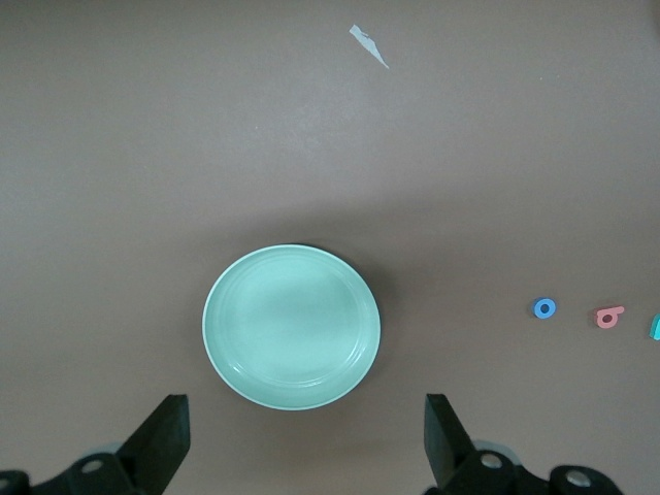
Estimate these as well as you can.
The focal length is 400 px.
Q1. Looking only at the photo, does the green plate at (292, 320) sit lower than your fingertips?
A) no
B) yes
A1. A

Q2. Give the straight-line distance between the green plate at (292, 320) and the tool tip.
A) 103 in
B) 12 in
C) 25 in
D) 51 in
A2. B

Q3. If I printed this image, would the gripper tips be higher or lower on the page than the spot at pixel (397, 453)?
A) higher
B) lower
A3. A

